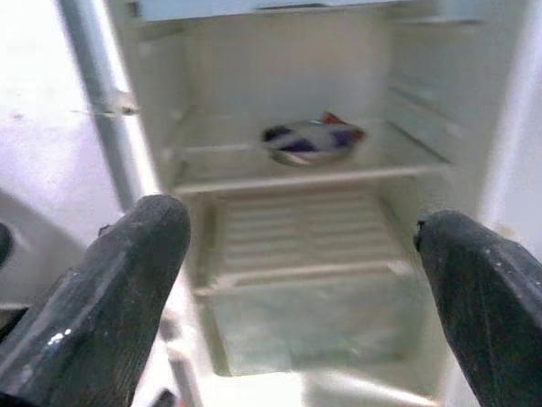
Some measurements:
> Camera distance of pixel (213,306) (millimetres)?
569 millimetres
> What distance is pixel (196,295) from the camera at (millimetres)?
549 millimetres
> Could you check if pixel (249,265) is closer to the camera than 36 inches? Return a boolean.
true
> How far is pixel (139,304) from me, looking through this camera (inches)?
2.8 inches
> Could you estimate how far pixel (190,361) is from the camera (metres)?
0.512 metres
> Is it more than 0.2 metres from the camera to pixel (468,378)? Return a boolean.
false
